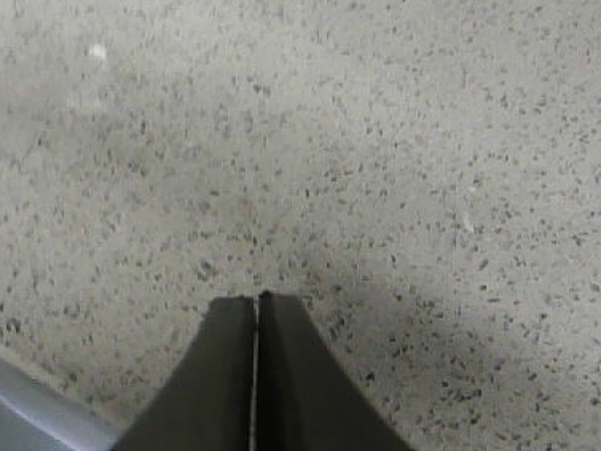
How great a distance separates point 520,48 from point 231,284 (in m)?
0.137

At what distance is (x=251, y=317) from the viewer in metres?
0.105

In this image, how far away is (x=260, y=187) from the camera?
0.829ft

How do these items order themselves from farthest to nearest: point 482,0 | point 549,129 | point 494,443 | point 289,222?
1. point 482,0
2. point 549,129
3. point 289,222
4. point 494,443

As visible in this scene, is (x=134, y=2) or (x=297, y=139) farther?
(x=134, y=2)

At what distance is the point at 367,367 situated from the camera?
0.228m

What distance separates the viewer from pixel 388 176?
10.11 inches

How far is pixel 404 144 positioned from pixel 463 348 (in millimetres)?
70

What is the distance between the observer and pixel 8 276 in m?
0.235

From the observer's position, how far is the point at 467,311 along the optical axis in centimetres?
23.7

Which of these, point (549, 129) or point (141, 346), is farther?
point (549, 129)

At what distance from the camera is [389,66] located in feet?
0.911

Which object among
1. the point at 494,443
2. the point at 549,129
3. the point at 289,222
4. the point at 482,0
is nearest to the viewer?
the point at 494,443

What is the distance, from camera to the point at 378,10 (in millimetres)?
289

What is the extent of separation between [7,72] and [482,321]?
0.585ft

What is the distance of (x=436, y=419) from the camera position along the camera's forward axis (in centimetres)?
22.3

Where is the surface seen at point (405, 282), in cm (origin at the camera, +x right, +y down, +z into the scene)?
(3.1, 1.7, 24.0)

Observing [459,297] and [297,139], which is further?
[297,139]

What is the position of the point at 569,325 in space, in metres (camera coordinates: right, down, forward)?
(0.078, 0.029, 0.237)

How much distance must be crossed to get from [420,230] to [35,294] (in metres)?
0.119

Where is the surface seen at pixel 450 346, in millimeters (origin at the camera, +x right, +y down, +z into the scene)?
(43, 34, 232)

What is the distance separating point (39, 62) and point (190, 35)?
55mm

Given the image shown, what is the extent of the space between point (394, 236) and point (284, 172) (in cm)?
4.1
